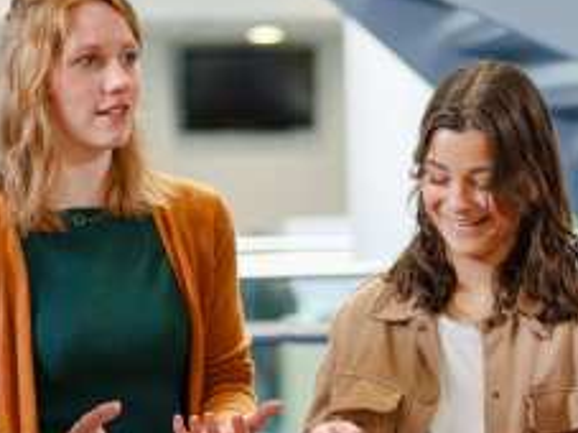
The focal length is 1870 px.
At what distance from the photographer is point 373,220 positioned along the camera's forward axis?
30.6 feet

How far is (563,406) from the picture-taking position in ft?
9.86

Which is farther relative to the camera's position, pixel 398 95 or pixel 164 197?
pixel 398 95

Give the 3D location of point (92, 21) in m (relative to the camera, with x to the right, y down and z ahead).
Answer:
(-0.32, -0.32, 3.11)

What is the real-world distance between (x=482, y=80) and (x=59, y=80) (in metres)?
0.70

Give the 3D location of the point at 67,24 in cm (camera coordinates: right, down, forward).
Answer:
(-37, -32, 311)

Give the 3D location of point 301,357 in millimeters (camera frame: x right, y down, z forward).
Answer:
(36, 404, 5345)

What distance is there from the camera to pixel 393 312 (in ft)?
10.3

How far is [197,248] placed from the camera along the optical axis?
3223 mm

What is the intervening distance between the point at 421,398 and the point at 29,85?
2.72ft

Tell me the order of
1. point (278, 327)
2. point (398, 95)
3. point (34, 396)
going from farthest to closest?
point (398, 95)
point (278, 327)
point (34, 396)

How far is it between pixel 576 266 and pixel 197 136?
35.4 ft

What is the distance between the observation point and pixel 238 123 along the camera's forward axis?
13.7 metres

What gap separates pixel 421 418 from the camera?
3.07 metres

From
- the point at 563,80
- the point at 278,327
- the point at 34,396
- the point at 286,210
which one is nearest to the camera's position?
the point at 34,396

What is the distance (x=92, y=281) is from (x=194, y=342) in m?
0.21

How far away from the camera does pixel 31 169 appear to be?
3.11 metres

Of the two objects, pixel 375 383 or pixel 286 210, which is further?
pixel 286 210

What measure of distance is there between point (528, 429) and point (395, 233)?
6174 millimetres

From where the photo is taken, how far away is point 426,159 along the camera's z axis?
10.2 ft

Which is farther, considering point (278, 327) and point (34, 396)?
point (278, 327)

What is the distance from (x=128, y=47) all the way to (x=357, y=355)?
64 cm

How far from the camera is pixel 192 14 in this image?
12.1 m
